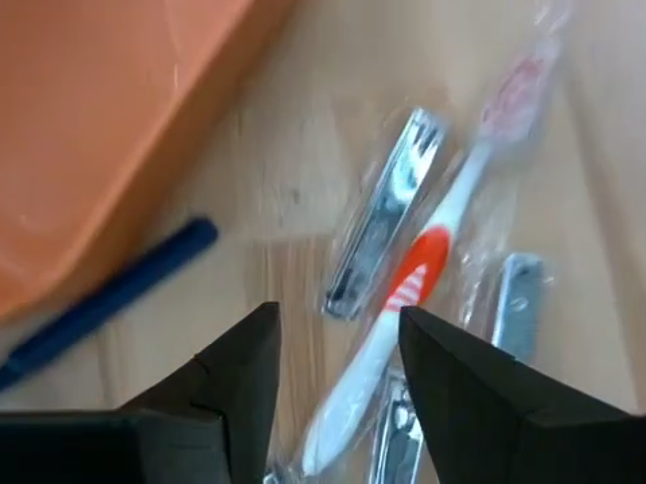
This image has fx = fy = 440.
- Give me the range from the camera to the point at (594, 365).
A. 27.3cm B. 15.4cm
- B. 15.4cm
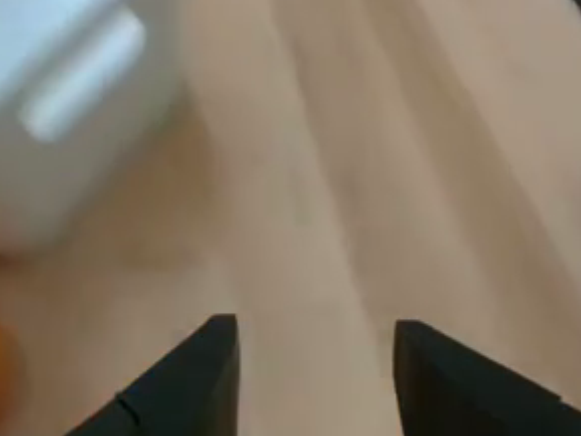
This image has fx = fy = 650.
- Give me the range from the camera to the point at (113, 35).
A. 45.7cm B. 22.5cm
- B. 22.5cm
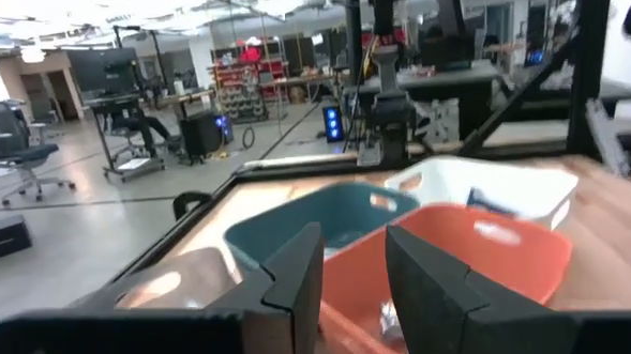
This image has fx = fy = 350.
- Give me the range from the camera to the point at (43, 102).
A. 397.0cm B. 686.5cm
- A. 397.0cm
